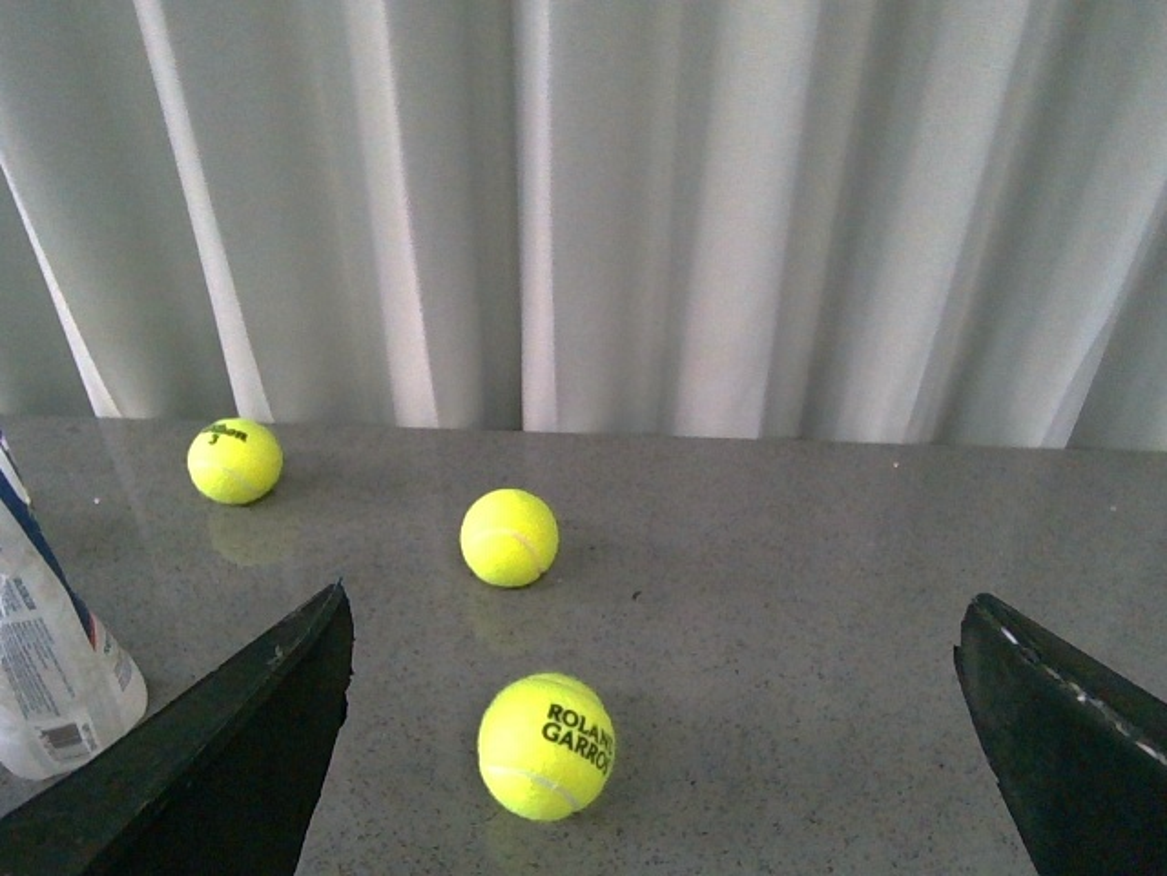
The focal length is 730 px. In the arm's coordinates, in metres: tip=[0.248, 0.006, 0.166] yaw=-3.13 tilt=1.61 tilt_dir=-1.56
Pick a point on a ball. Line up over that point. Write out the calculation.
Ball: at (546, 745)
Spot straight below the gripper: below the image
Gap right in the image: about -0.029 m
Gap up in the image: about 0.149 m
Image right, in the arm's axes = (cos(yaw), sin(yaw)) = (cos(-3.13), sin(-3.13)) = (-1.000, -0.012)
Image up, in the arm's axes = (-sin(yaw), cos(yaw)) = (0.012, -1.000)
Move = gap right * image right + gap up * image up = -0.029 * (-1.000, -0.012) + 0.149 * (0.012, -1.000) = (0.031, -0.149) m
New position = tip + move = (0.248, 0.006) + (0.031, -0.149) = (0.279, -0.143) m
Distance to move = sqrt(0.031^2 + (-0.149)^2) = 0.152 m
Lined up to begin with (within 0.02 m)? 0.152 >= 0.02, so no
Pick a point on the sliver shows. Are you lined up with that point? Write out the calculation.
Sliver shows: at (48, 657)
Spot straight below the gripper: below the image
Gap right in the image: about -0.260 m
Gap up in the image: about 0.169 m
Image right, in the arm's axes = (cos(yaw), sin(yaw)) = (cos(-3.13), sin(-3.13)) = (-1.000, -0.012)
Image up, in the arm's axes = (-sin(yaw), cos(yaw)) = (0.012, -1.000)
Move = gap right * image right + gap up * image up = -0.260 * (-1.000, -0.012) + 0.169 * (0.012, -1.000) = (0.262, -0.166) m
New position = tip + move = (0.248, 0.006) + (0.262, -0.166) = (0.510, -0.160) m
Distance to move = sqrt(0.262^2 + (-0.166)^2) = 0.310 m
Lined up (within 0.02 m)? 0.310 >= 0.02, so no
